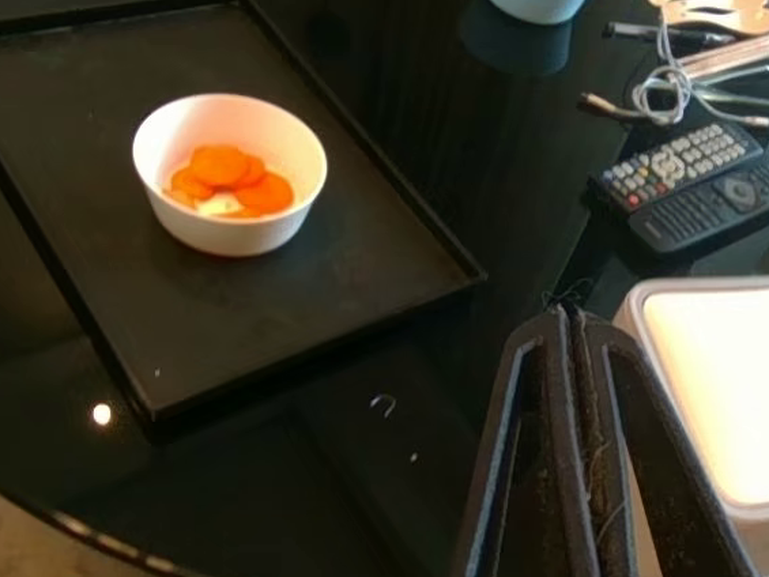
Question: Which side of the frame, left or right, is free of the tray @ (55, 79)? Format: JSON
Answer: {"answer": "right"}

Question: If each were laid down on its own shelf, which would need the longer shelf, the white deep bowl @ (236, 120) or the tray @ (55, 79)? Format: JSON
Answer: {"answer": "the tray"}

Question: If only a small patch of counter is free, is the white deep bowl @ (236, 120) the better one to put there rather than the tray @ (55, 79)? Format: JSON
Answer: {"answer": "yes"}

